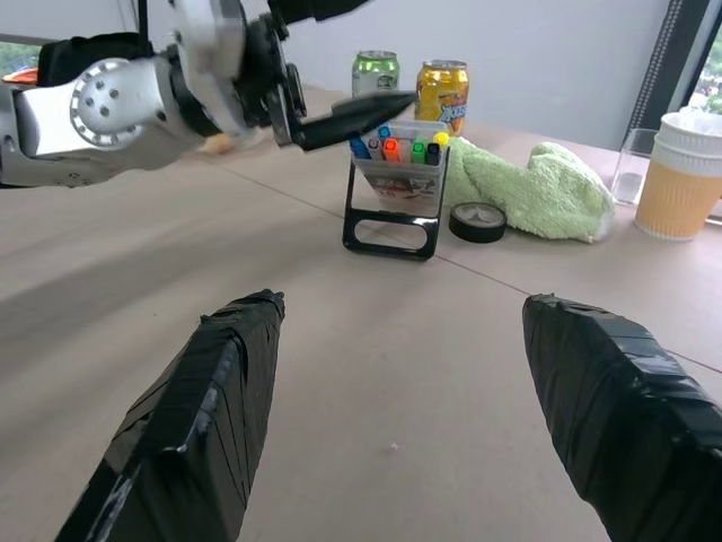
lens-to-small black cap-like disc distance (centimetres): 37.5
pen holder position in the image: (394, 193)
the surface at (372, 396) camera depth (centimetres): 23.9
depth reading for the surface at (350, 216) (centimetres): 35.1
